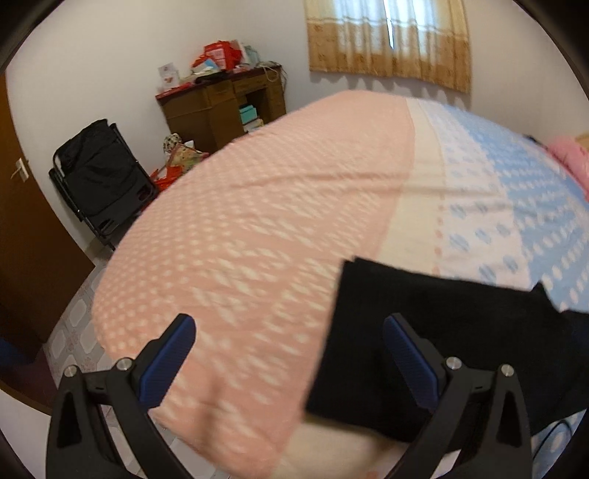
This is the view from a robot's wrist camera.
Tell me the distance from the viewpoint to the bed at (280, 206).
28 cm
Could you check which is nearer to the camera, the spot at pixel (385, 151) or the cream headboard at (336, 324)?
cream headboard not visible
